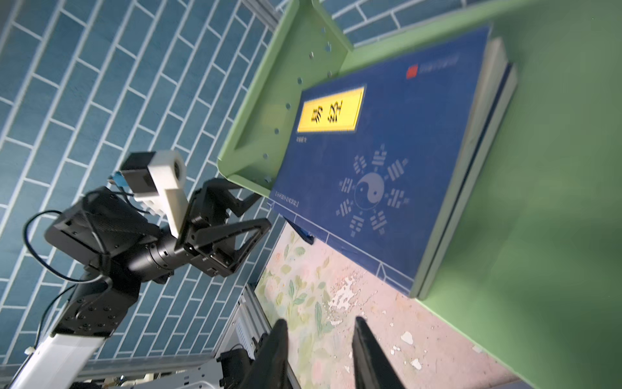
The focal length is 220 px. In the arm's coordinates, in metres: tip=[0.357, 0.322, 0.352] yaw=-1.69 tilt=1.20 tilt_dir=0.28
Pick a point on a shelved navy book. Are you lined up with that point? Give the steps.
Shelved navy book: pixel (394, 131)
Going straight down, the gripper lands at: (388, 335)
Gap right in the picture ≈ 0.045 m
Gap up in the picture ≈ 0.104 m
Picture right, in the arm's axes = (cos(yaw), sin(yaw)) = (cos(-1.69), sin(-1.69)) = (-0.119, -0.993)
Picture up, in the arm's axes = (-sin(yaw), cos(yaw)) = (0.993, -0.119)
Move = gap right · picture right + gap up · picture up = 0.045 · (-0.119, -0.993) + 0.104 · (0.993, -0.119) = (0.098, -0.057) m
Goal = tip + move = (0.357, 0.322) + (0.098, -0.057) = (0.455, 0.265) m
Length of the move = √(0.098² + (-0.057)²) = 0.113 m
Lined up (within 0.02 m)? 0.113 ≥ 0.02, so no
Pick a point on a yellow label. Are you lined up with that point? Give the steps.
Yellow label: pixel (331, 112)
Going straight down, the gripper lands at: (388, 335)
Gap right in the picture ≈ -0.003 m
Gap up in the picture ≈ 0.165 m
Picture right, in the arm's axes = (cos(yaw), sin(yaw)) = (cos(-1.69), sin(-1.69)) = (-0.119, -0.993)
Picture up, in the arm's axes = (-sin(yaw), cos(yaw)) = (0.993, -0.119)
Move = gap right · picture right + gap up · picture up = -0.003 · (-0.119, -0.993) + 0.165 · (0.993, -0.119) = (0.164, -0.017) m
Goal = tip + move = (0.357, 0.322) + (0.164, -0.017) = (0.521, 0.305) m
Length of the move = √(0.164² + (-0.017)²) = 0.165 m
Lined up (within 0.02 m)? 0.165 ≥ 0.02, so no
